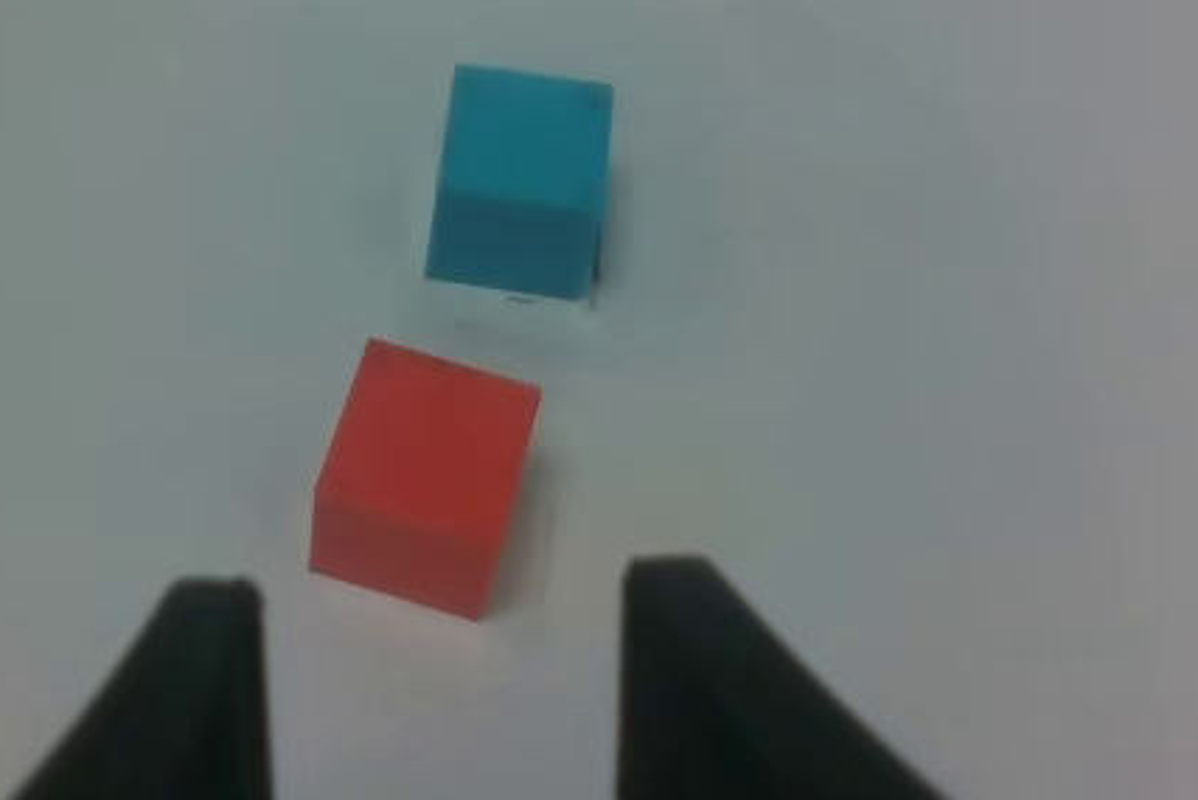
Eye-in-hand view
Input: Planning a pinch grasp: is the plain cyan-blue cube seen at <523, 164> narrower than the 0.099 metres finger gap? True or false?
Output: True
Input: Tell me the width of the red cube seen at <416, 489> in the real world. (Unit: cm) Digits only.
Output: 4.1
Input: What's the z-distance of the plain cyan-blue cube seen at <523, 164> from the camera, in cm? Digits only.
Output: 41.3
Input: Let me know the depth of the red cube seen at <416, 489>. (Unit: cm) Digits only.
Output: 36.1
